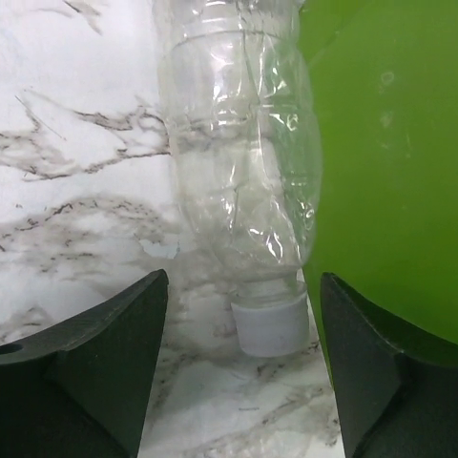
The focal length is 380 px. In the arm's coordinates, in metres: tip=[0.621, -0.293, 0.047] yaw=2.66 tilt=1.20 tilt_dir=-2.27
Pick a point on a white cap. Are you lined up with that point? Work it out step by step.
White cap: at (274, 328)
Where the gripper would land if lowered straight down: (242, 281)
Gap right in the image ≈ 0.011 m
Gap up in the image ≈ -0.018 m
Image right, in the arm's axes = (cos(yaw), sin(yaw)) = (cos(2.66), sin(2.66)) = (-0.886, 0.463)
Image up, in the arm's axes = (-sin(yaw), cos(yaw)) = (-0.463, -0.886)
Move = gap right × image right + gap up × image up = 0.011 × (-0.886, 0.463) + (-0.018) × (-0.463, -0.886) = (-0.001, 0.021) m
New position = tip + move = (0.621, -0.293) + (-0.001, 0.021) = (0.620, -0.272) m
Length of the move = √((-0.001)² + 0.021²) = 0.021 m
Lined up (within 0.02 m)? 0.021 ≥ 0.02, so no
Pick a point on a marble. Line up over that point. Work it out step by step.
Marble: at (64, 212)
Where the gripper would land if lowered straight down: (242, 281)
Gap right in the image ≈ -0.066 m
Gap up in the image ≈ 0.024 m
Image right, in the arm's axes = (cos(yaw), sin(yaw)) = (cos(2.66), sin(2.66)) = (-0.886, 0.463)
Image up, in the arm's axes = (-sin(yaw), cos(yaw)) = (-0.463, -0.886)
Move = gap right × image right + gap up × image up = -0.066 × (-0.886, 0.463) + 0.024 × (-0.463, -0.886) = (0.047, -0.052) m
New position = tip + move = (0.621, -0.293) + (0.047, -0.052) = (0.668, -0.345) m
Length of the move = √(0.047² + (-0.052)²) = 0.070 m
Already lined up (within 0.02 m)? 0.070 ≥ 0.02, so no
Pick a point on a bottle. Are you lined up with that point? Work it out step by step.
Bottle: at (240, 119)
Where the gripper would land if lowered straight down: (242, 281)
Gap right in the image ≈ -0.017 m
Gap up in the image ≈ 0.050 m
Image right, in the arm's axes = (cos(yaw), sin(yaw)) = (cos(2.66), sin(2.66)) = (-0.886, 0.463)
Image up, in the arm's axes = (-sin(yaw), cos(yaw)) = (-0.463, -0.886)
Move = gap right × image right + gap up × image up = -0.017 × (-0.886, 0.463) + 0.050 × (-0.463, -0.886) = (-0.008, -0.052) m
New position = tip + move = (0.621, -0.293) + (-0.008, -0.052) = (0.613, -0.345) m
Length of the move = √((-0.008)² + (-0.052)²) = 0.053 m
Lined up (within 0.02 m)? 0.053 ≥ 0.02, so no
